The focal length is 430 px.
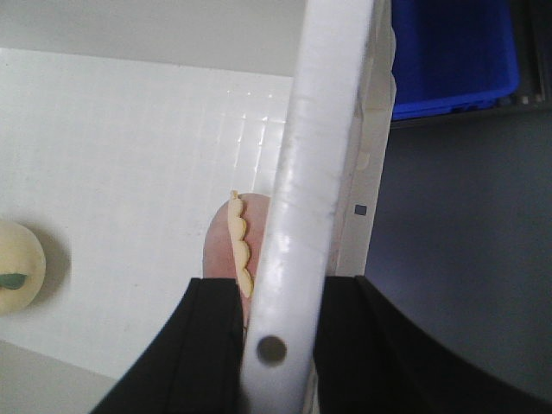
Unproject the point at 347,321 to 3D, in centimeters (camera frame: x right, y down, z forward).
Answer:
(1.5, 2.5, 9.2)

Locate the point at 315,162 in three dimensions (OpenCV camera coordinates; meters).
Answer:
(0.008, -0.009, 0.089)

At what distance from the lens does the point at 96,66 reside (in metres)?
0.381

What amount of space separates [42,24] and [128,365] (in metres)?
0.273

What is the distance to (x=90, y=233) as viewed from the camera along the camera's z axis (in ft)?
1.219

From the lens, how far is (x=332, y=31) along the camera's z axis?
9.2 centimetres

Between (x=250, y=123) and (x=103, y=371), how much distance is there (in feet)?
0.763

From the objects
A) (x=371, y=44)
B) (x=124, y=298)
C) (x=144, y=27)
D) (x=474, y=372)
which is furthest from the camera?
(x=124, y=298)

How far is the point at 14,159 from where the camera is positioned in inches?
15.62

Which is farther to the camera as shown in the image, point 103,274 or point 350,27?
point 103,274

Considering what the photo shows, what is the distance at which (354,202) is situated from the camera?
0.185 meters

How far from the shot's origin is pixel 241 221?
0.248m

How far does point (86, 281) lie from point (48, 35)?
8.06 inches

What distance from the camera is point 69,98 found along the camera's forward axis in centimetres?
39.3

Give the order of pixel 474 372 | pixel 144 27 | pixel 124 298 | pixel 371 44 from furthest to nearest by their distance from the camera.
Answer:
pixel 124 298, pixel 144 27, pixel 371 44, pixel 474 372

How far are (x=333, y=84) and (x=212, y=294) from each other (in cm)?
5.5

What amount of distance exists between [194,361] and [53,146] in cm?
37.3

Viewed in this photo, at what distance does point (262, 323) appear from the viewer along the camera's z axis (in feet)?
0.263

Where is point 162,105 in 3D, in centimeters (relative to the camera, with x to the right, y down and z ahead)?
(-9.9, -8.8, 36.9)

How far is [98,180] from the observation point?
1.220ft

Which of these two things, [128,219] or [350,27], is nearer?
[350,27]

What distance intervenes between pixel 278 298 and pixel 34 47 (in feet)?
1.368

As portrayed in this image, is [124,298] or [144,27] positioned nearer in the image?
[144,27]
